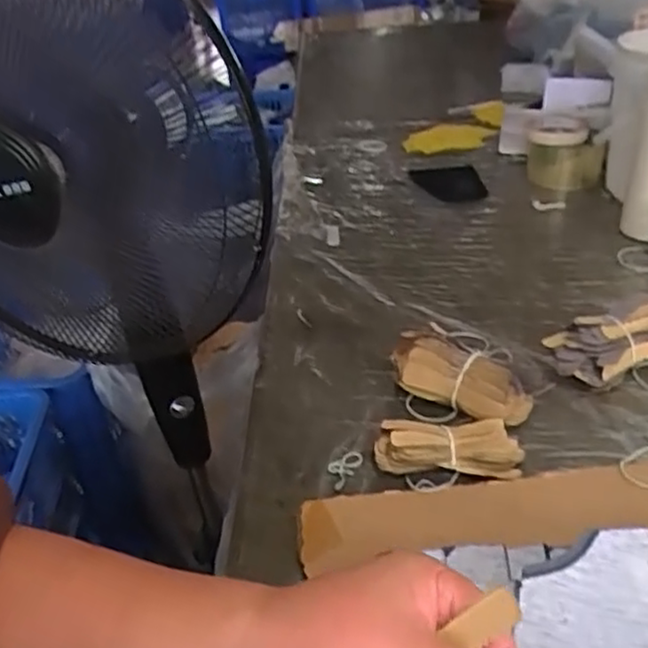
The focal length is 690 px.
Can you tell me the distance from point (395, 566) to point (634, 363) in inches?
15.08

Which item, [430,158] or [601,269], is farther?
[430,158]

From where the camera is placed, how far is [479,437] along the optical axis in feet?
1.733

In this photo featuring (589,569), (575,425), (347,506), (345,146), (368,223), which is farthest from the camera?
(345,146)

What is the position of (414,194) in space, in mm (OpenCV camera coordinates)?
(129, -185, 994)

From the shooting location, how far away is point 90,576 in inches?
14.39

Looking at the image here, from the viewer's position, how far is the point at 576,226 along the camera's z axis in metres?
0.892

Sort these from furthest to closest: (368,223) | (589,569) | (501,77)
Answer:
(501,77) → (368,223) → (589,569)

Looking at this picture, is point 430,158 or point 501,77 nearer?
point 430,158

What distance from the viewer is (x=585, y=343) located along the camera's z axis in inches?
23.45

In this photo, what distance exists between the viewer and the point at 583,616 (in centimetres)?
38.8

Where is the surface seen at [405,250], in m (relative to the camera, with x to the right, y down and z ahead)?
(0.100, -0.090, 0.850)

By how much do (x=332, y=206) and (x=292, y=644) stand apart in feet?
2.406

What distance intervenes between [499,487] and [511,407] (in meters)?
0.076

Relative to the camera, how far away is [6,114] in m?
0.565

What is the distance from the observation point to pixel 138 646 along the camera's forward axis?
0.331 meters

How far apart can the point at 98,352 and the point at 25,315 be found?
0.084 m

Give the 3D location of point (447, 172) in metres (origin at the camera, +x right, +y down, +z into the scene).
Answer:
(0.188, -0.230, 1.053)

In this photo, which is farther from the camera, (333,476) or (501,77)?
(501,77)

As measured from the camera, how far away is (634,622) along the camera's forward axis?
382mm

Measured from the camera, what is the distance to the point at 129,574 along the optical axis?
0.365 meters

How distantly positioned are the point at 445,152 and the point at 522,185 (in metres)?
0.173

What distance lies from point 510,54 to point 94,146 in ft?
4.035
